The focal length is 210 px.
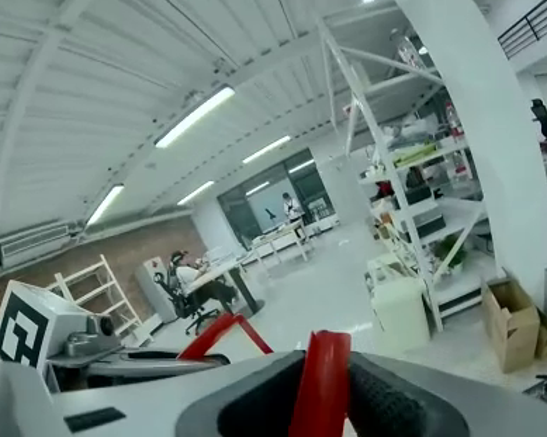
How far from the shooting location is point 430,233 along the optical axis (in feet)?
3.070

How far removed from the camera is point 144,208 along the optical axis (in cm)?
560.8

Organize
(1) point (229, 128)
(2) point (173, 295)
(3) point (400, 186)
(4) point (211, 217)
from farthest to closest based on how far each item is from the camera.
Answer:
(4) point (211, 217), (1) point (229, 128), (2) point (173, 295), (3) point (400, 186)

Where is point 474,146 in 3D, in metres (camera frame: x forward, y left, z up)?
(0.688, -0.885, 0.377)

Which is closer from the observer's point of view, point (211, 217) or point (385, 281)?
point (385, 281)

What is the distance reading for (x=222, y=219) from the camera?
5.536 meters

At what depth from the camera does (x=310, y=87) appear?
3.457m

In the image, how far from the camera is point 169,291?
312.1cm

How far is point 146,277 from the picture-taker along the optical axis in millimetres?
4571

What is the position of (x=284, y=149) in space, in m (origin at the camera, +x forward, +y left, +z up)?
(5.198, -0.234, 1.685)

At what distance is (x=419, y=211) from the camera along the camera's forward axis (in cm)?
94.9

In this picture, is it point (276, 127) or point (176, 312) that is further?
point (276, 127)

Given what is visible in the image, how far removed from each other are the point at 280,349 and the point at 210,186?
460.6 centimetres

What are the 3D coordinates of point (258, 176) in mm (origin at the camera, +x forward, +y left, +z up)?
(5377, 394, 1040)

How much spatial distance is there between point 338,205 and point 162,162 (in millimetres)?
3941

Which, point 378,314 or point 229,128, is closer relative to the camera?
point 378,314

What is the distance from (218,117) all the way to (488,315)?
12.954ft

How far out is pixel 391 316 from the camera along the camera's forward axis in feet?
3.110

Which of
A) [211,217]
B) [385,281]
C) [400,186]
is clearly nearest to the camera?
[400,186]

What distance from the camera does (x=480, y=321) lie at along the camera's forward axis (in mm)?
754

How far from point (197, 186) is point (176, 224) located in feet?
4.806

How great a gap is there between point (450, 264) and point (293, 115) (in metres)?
4.147

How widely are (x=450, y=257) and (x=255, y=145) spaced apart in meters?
4.887
